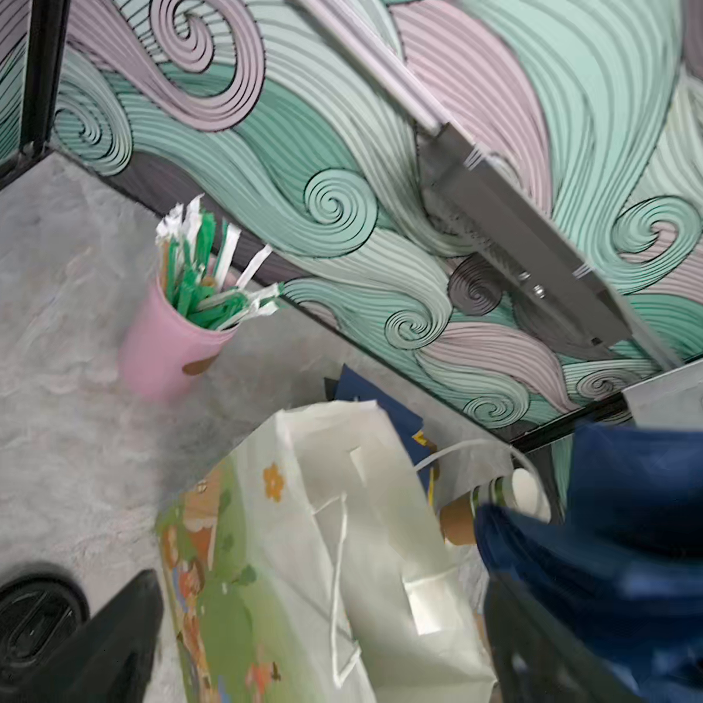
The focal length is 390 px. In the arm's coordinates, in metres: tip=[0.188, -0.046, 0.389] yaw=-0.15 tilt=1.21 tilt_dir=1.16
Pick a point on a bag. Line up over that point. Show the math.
Bag: at (302, 543)
Going straight down, the gripper lands at: (67, 668)
Error right in the image ≈ 0.082 m
Error up in the image ≈ 0.053 m
Image right, in the arm's axes = (cos(yaw), sin(yaw)) = (cos(-0.15), sin(-0.15)) = (0.989, -0.149)
Image up, in the arm's axes = (-sin(yaw), cos(yaw)) = (0.149, 0.989)
Move = error right · image right + error up · image up = 0.082 · (0.989, -0.149) + 0.053 · (0.149, 0.989) = (0.089, 0.040) m
Target = tip + move = (0.188, -0.046) + (0.089, 0.040) = (0.277, -0.006) m
Distance to move = √(0.089² + 0.040²) = 0.098 m
Already lined up (within 0.02 m)? 0.098 ≥ 0.02, so no
